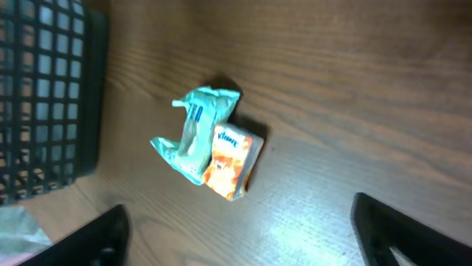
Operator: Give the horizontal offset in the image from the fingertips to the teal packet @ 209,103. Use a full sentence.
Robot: Seen from the wrist camera, the teal packet @ 209,103 is offset from the fingertips by 0.029 m left.
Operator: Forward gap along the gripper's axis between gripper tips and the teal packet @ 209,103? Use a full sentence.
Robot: The approach depth from the fingertips to the teal packet @ 209,103 is about 0.185 m.
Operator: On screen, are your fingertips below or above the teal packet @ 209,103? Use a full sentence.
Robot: In the frame, the fingertips are below the teal packet @ 209,103.
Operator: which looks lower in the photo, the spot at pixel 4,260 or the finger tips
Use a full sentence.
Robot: The spot at pixel 4,260 is lower in the photo.
